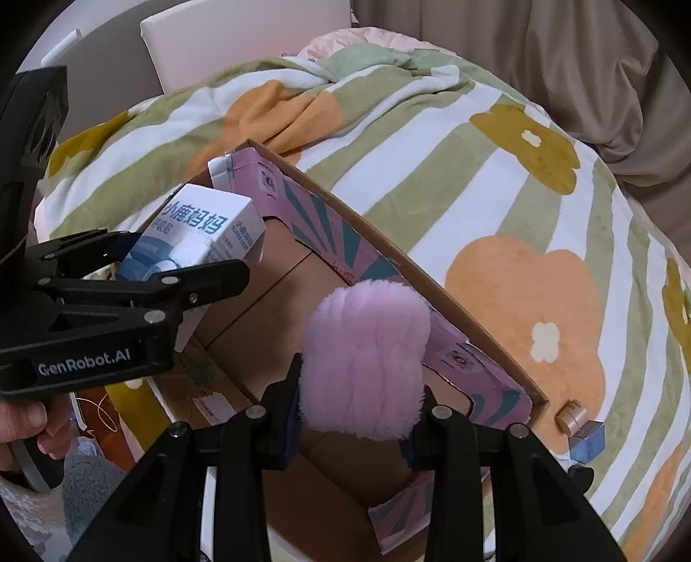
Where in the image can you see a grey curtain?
(583, 65)

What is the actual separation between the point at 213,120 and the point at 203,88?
0.07m

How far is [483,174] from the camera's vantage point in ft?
1.03

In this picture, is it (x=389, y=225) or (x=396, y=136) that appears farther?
(x=396, y=136)

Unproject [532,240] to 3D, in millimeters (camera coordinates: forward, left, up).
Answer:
(275, -240, 70)

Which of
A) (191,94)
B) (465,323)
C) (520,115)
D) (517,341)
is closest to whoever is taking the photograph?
(465,323)

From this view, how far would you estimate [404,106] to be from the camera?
36.4 centimetres

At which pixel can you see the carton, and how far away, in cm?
[203,229], 11.7 cm

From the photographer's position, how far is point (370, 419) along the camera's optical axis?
7.2 cm

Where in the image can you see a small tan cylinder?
(572, 415)

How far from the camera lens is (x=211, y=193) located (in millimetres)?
129

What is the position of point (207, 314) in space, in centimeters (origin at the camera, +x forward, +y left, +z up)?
(24.8, 14.2, -2.0)

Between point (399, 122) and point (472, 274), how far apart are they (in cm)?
27.6

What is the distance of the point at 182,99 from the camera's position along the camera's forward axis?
26.1 cm

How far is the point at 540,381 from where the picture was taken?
0.694ft

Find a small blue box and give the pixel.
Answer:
(587, 443)

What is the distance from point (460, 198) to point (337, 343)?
0.30m

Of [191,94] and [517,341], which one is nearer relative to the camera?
[517,341]

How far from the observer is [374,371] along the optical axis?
75 millimetres

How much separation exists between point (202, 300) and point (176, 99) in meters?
0.40

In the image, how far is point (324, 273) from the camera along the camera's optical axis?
10.25 inches
